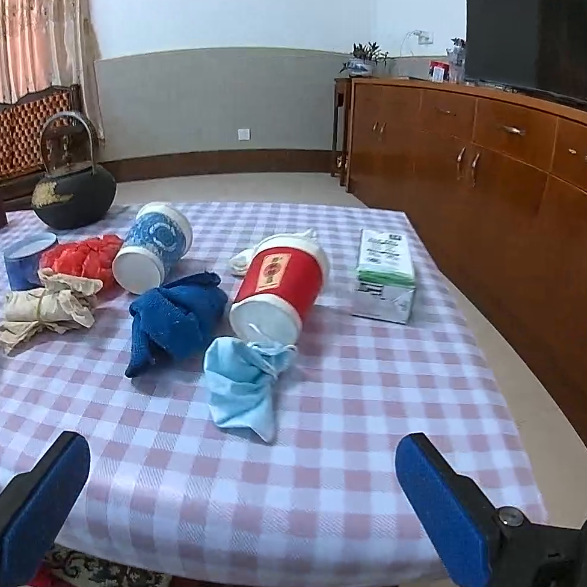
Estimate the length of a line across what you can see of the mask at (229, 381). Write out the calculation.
True span ≈ 4.8 cm
Opposite edges: (202, 375), (275, 393)
Span in the image = sqrt((275 - 202)^2 + (393 - 375)^2) = 75 px
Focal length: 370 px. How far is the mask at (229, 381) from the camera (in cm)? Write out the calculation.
Depth = focal length * true span / span in the image = 370 * 4.8 / 75 = 23.7 cm
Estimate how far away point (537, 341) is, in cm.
81.4
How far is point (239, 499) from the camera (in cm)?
18.1
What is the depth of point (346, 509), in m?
0.17
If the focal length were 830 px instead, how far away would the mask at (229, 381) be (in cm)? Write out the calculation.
Depth = focal length * true span / span in the image = 830 * 4.8 / 75 = 53.1 cm
